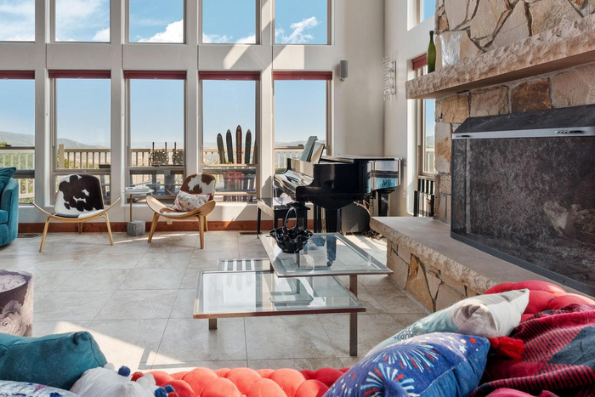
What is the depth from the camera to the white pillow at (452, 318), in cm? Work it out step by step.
Edges: (373, 348), (518, 325)
True size across the view ≈ 34.3 cm
Size in pixels = √((518 - 373)² + (348 - 325)²) = 147 px
Focal length ≈ 380 px
Distance from the camera = focal length · true size / size in pixels = 380 · 34.3 / 147 = 88.7 cm
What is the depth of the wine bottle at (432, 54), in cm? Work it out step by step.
Edges: (433, 31), (430, 72)
True size across the view ≈ 35.5 cm
Size in pixels = √((433 - 430)² + (72 - 31)²) = 41 px
Distance from the camera = focal length · true size / size in pixels = 380 · 35.5 / 41 = 329.0 cm
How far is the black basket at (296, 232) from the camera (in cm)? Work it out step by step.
Edges: (307, 207), (279, 248)
True size across the view ≈ 32.3 cm
Size in pixels = √((307 - 279)² + (248 - 207)²) = 50 px
Distance from the camera = focal length · true size / size in pixels = 380 · 32.3 / 50 = 245.5 cm
